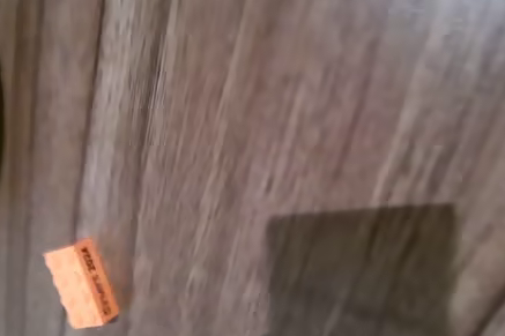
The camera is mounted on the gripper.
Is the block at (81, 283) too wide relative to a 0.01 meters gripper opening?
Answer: Yes
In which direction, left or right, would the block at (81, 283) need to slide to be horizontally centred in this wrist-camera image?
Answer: Right
